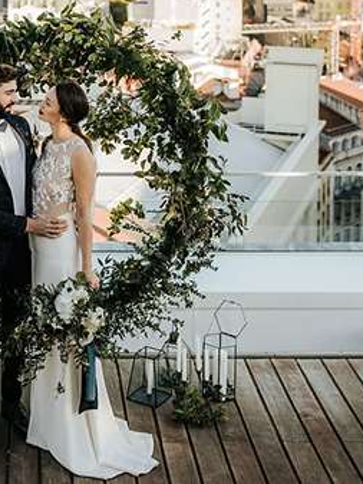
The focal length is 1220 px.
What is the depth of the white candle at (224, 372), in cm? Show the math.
Opposite edges: (223, 348), (223, 396)
Actual size: about 14.7 cm
Size in the image = 396 - 348 = 48 px
Depth = focal length * actual size / size in the image = 1220 * 14.7 / 48 = 373.6 cm
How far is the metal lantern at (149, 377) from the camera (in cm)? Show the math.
Opposite edges: (149, 347), (150, 407)
Actual size: about 19.0 cm
Size in the image = sqrt((150 - 149)^2 + (407 - 347)^2) = 60 px
Depth = focal length * actual size / size in the image = 1220 * 19.0 / 60 = 386.3 cm
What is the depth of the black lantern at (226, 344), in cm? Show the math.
Opposite edges: (230, 300), (214, 396)
Actual size: about 30.5 cm
Size in the image = sqrt((230 - 214)^2 + (396 - 300)^2) = 97 px
Depth = focal length * actual size / size in the image = 1220 * 30.5 / 97 = 383.6 cm
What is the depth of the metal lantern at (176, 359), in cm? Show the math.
Opposite edges: (177, 324), (172, 394)
Actual size: about 22.1 cm
Size in the image = sqrt((177 - 172)^2 + (394 - 324)^2) = 70 px
Depth = focal length * actual size / size in the image = 1220 * 22.1 / 70 = 385.2 cm
